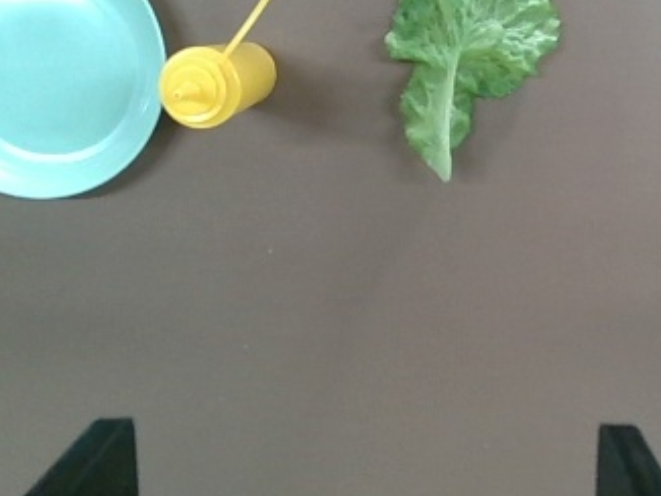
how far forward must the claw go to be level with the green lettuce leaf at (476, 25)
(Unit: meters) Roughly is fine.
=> In the gripper's forward direction, the gap from the tips to the green lettuce leaf at (476, 25) measures 0.42 m.
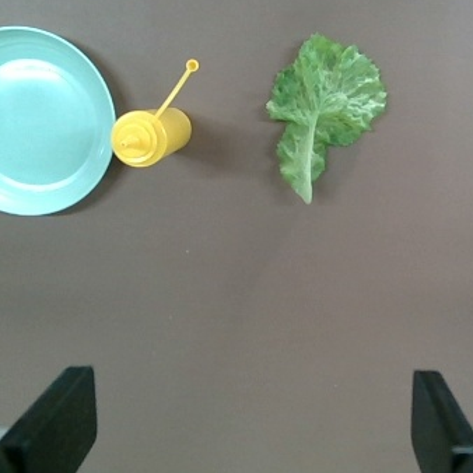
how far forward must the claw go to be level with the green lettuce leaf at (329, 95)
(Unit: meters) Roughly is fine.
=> In the gripper's forward direction, the gap from the tips to the green lettuce leaf at (329, 95) measures 0.42 m.
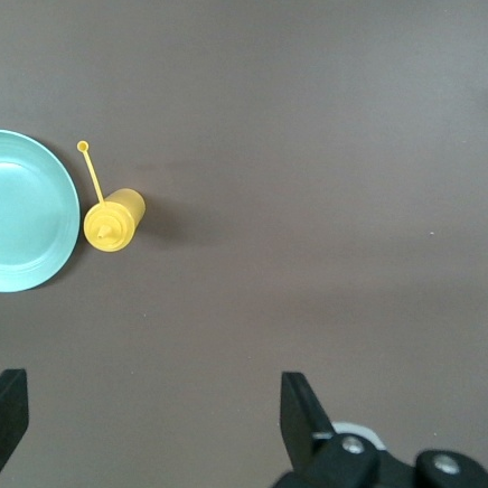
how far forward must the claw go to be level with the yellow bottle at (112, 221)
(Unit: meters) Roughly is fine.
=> In the gripper's forward direction, the gap from the tips to the yellow bottle at (112, 221) measures 0.24 m.
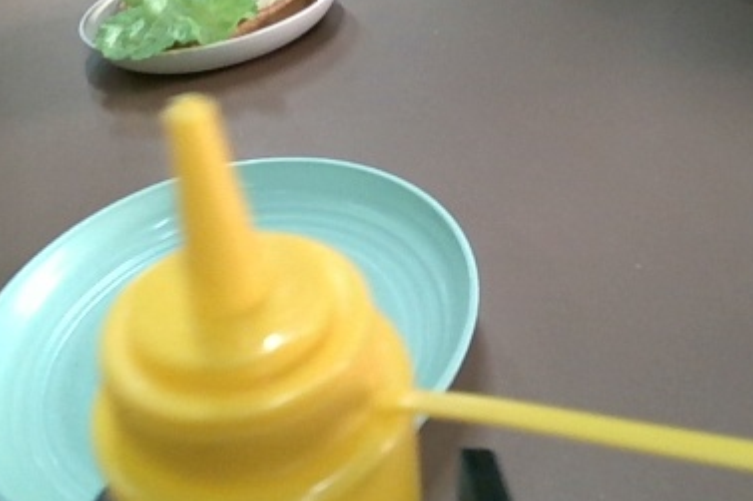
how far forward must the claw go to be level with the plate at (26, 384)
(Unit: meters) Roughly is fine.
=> In the gripper's forward direction, the gap from the tips to the plate at (26, 384) measures 0.13 m.
